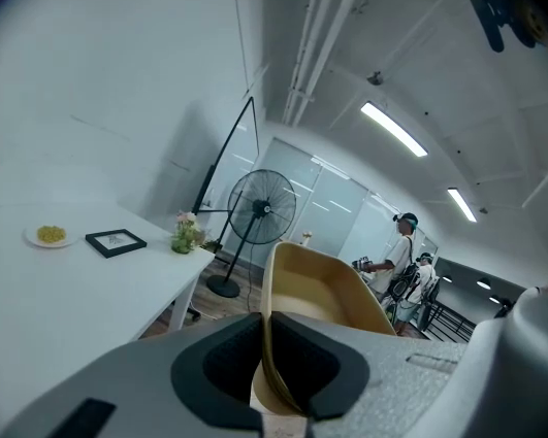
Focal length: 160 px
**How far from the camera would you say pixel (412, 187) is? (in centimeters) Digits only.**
327.4

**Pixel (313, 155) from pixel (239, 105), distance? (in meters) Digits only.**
1.887

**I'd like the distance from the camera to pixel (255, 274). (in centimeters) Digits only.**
255.2

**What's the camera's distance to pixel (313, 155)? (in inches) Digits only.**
119.5

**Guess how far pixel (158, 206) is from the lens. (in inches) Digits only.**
39.5

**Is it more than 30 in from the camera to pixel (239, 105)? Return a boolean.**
true

